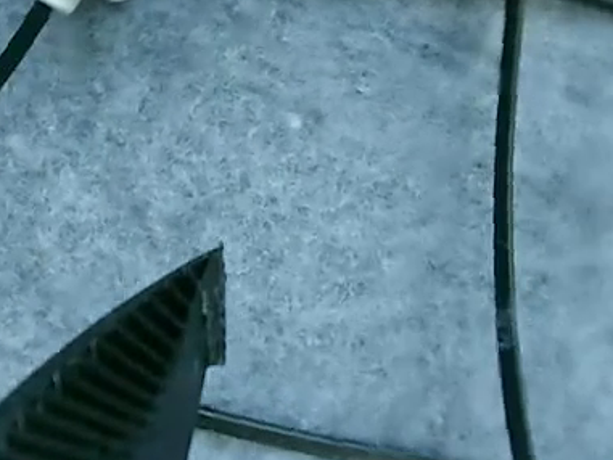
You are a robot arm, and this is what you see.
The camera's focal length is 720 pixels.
> Tell me the distance from the viewpoint to the surface at <518, 317>. (Unit: cm) Roughly is fine. Spell it out.
Seventeen centimetres
> From the camera, how far is the surface at <21, 361>? (Unit: cm) Roughly is fine. Spell it out.
Seventeen centimetres
> How far apart, point to point, are the surface at <452, 37> and the surface at <21, 361>? (Unit: cm) Roughly is fine. Spell it out.
Twelve centimetres
> distance from camera to the surface at <280, 135>? (Unit: cm) Roughly is fine. Spell it out.
Sixteen centimetres
> How much distance separates the camera from the surface at <440, 295>? (Unit: cm) Roughly is fine. Spell it out.
Seventeen centimetres
